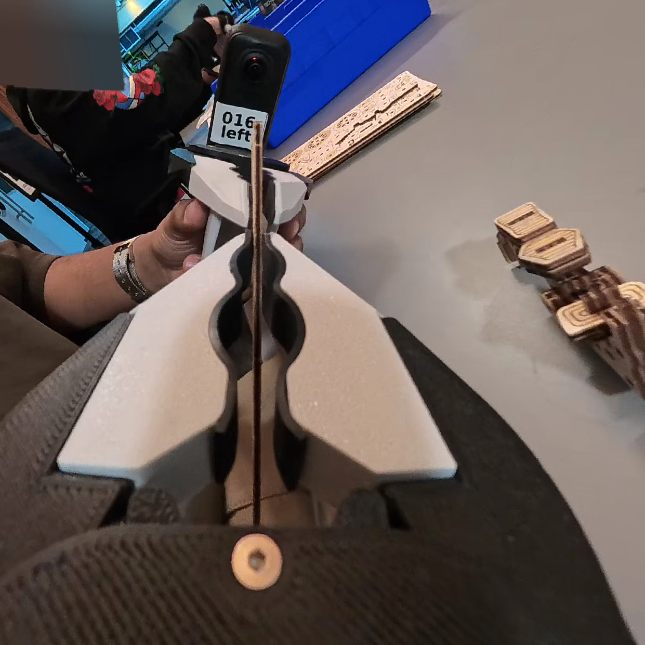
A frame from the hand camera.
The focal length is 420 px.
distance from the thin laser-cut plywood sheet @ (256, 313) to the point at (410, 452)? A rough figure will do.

approx. 0.09 m

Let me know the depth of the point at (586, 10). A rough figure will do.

approx. 0.32 m

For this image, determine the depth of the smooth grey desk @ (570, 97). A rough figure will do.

approx. 0.26 m

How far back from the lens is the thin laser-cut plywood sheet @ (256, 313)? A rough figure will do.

approx. 0.15 m

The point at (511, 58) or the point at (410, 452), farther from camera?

the point at (511, 58)

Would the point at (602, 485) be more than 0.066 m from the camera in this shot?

yes

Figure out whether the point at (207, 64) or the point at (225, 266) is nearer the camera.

the point at (225, 266)

